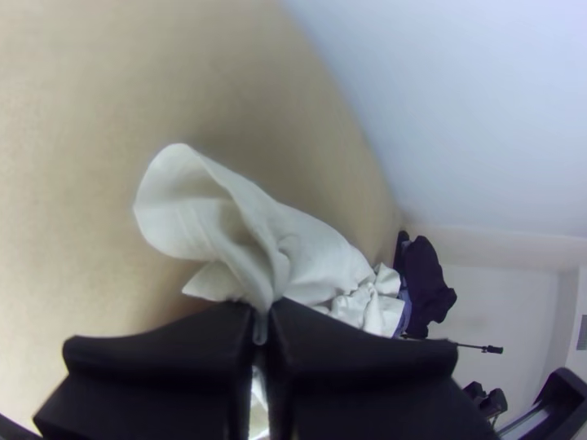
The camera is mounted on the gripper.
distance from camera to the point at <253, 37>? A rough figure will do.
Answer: 20 centimeters
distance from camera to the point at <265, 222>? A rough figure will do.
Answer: 11 centimeters
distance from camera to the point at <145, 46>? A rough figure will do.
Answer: 12 centimeters
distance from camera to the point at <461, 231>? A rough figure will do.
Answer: 112 centimeters
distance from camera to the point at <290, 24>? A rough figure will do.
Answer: 25 centimeters
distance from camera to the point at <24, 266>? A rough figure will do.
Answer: 8 centimeters
